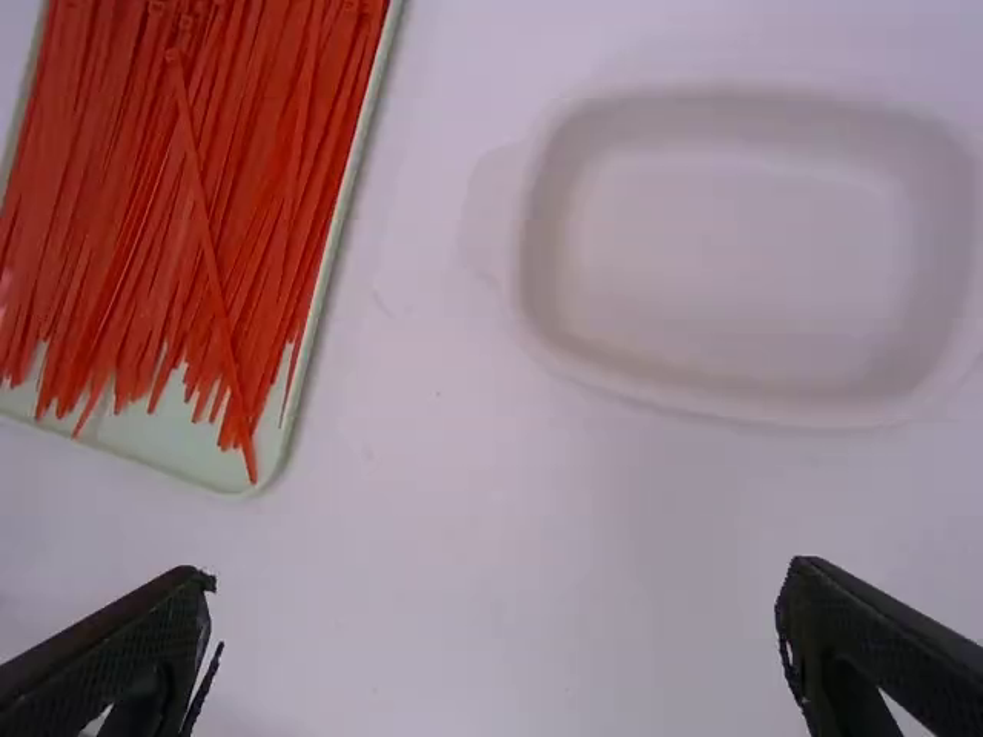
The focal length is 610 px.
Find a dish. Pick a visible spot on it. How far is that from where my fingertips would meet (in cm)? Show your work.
Where the fingertips would meet: at (497, 596), depth ≈ 9.5 cm
Dish: at (753, 255), depth ≈ 28.4 cm
Ahead = object depth - fingertip depth = 28.4 - 9.5 = 18.9 cm
Right of the fingertips ≈ 12.2 cm
Down from the fingertips ≈ -9.2 cm
Total distance = √(ahead² + right² + down²) = √(18.9² + 12.2² + (-9.2)²) = 24.3 cm
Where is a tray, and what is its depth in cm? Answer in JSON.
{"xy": [231, 458], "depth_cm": 35.1}
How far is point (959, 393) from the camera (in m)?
0.26
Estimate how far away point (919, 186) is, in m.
0.26
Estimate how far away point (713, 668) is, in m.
0.28
